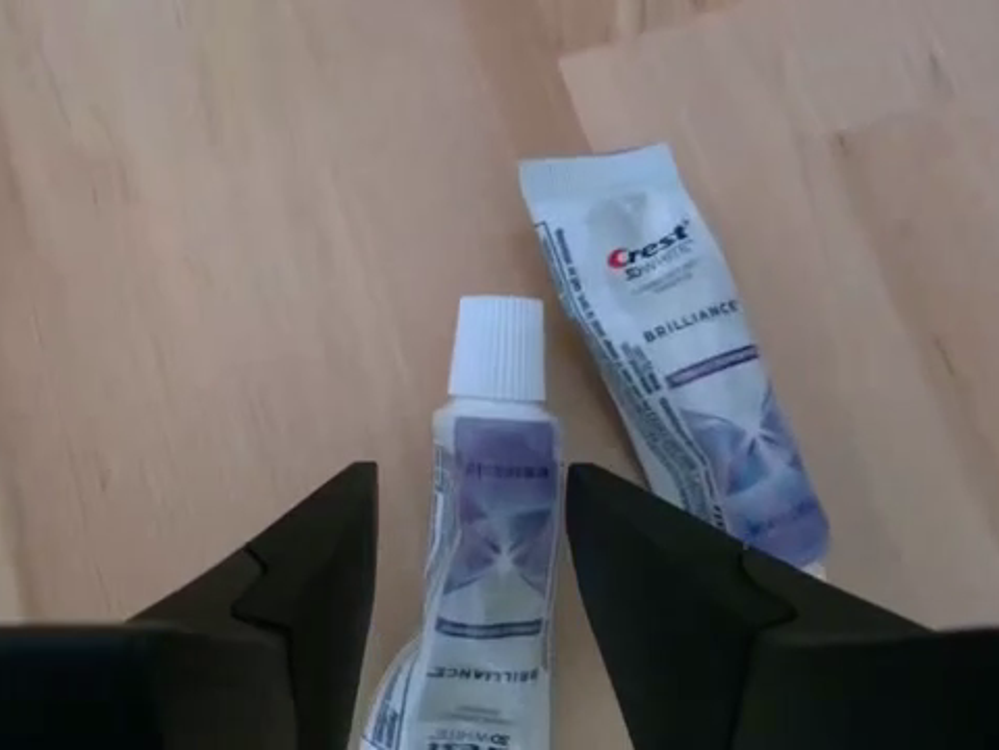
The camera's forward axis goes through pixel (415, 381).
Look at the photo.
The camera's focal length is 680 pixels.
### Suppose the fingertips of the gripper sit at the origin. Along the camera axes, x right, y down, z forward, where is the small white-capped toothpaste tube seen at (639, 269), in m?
0.030, -0.039, 0.010

